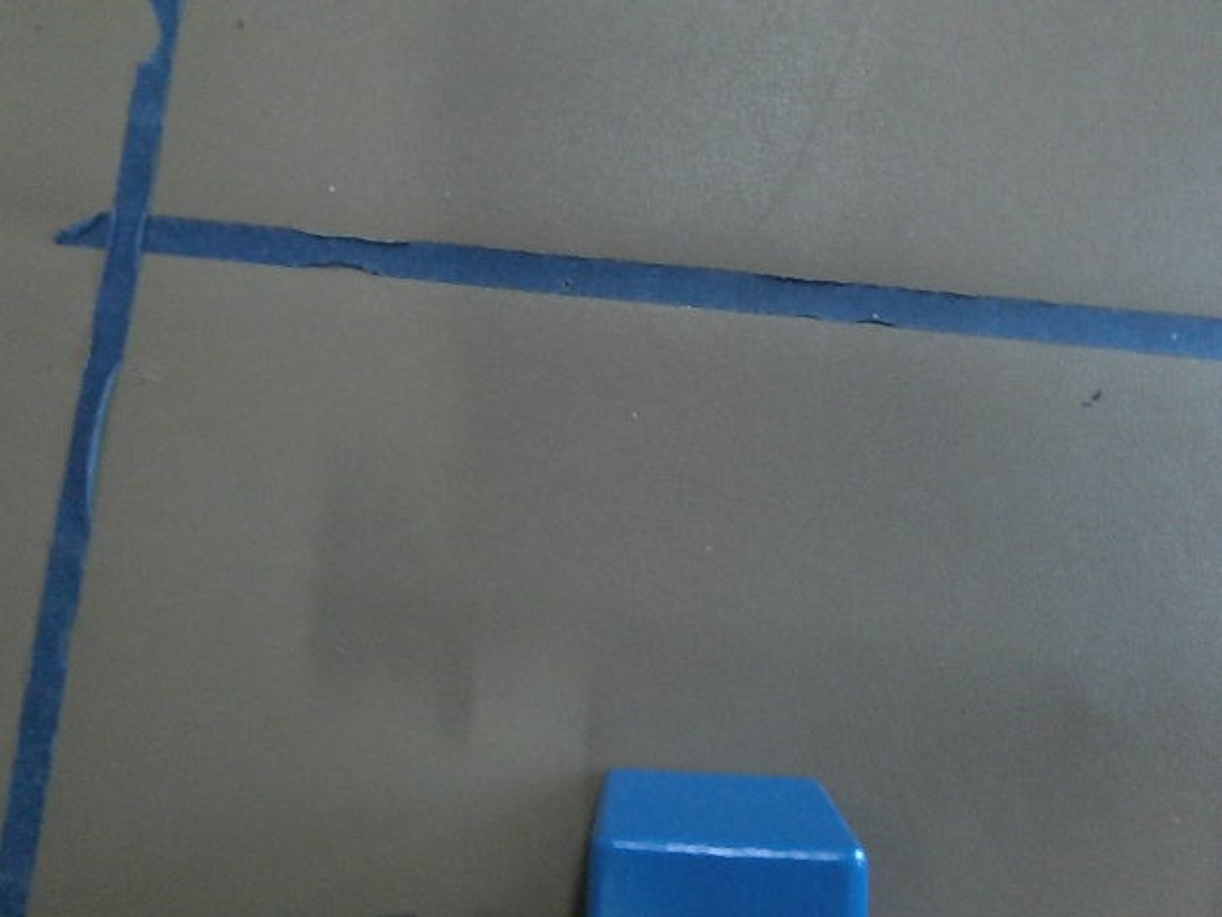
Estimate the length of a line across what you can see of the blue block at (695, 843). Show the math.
Actual span ≈ 4.9 cm
Edges: (592, 843), (858, 843)
Span in the image = 858 − 592 = 266 px
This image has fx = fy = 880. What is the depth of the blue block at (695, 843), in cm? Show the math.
Distance from the camera = focal length × actual span / span in the image = 880 × 4.9 / 266 = 16.2 cm
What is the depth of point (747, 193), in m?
0.218
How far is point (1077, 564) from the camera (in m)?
0.209
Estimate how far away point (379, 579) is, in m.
0.214
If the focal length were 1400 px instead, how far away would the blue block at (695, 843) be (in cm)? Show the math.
Distance from the camera = focal length × actual span / span in the image = 1400 × 4.9 / 266 = 25.8 cm
